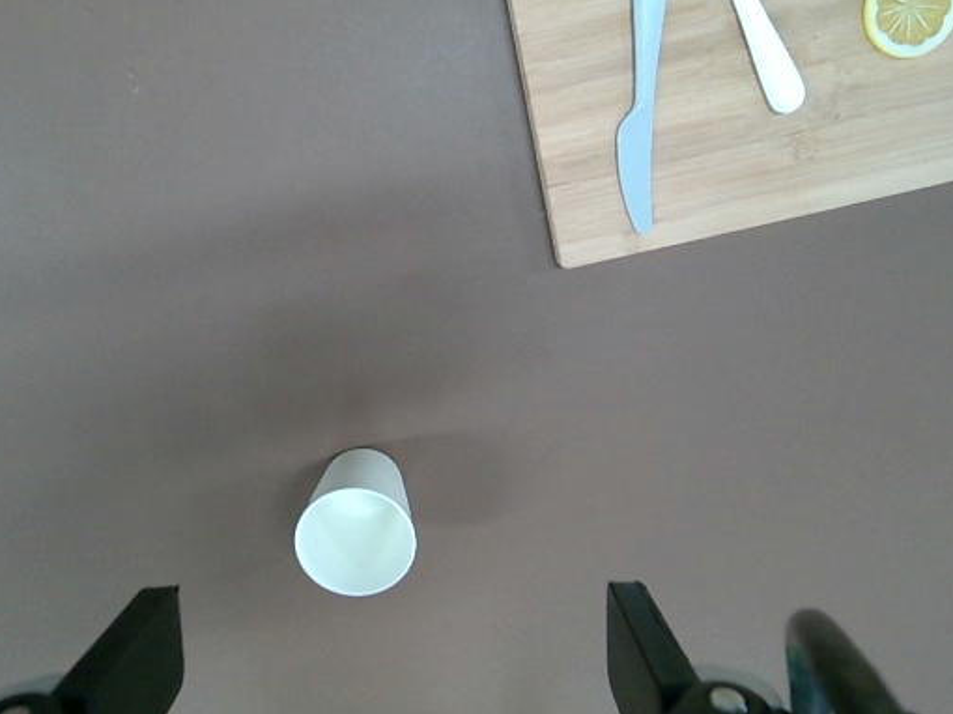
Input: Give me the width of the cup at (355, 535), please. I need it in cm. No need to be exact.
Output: 7 cm or so.
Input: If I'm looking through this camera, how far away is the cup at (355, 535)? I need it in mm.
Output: Roughly 495 mm.
